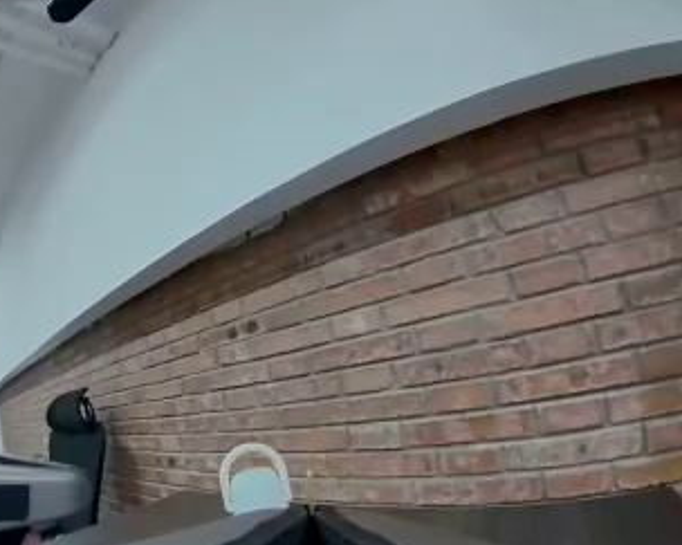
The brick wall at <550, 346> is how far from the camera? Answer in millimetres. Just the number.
503
